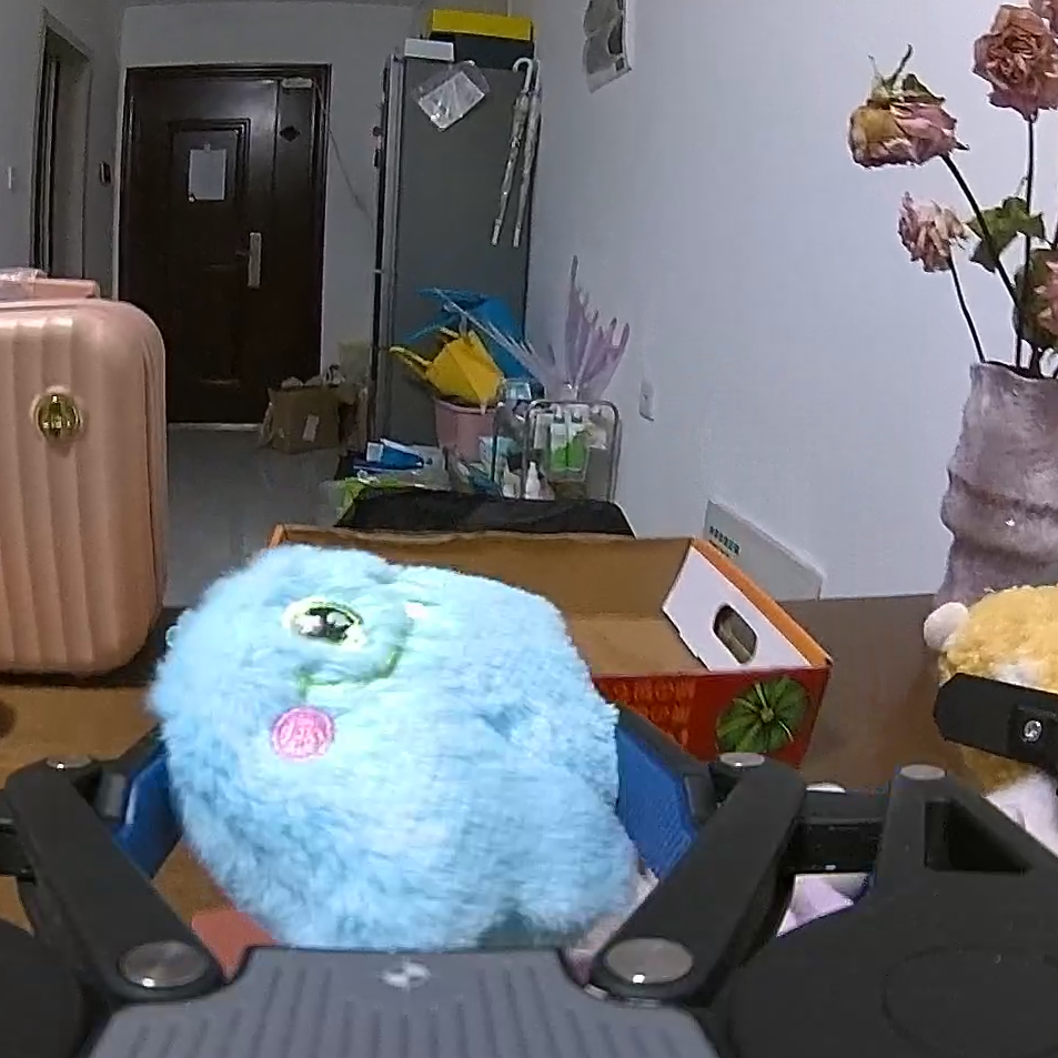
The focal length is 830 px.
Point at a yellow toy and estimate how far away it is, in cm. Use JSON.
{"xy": [1046, 640], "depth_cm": 17.0}
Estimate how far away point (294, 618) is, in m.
0.128
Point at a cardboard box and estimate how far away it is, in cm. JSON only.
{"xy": [682, 640], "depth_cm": 61.3}
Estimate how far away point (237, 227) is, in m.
4.468
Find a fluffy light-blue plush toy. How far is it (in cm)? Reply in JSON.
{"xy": [392, 749], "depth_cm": 11.0}
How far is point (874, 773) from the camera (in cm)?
43.2
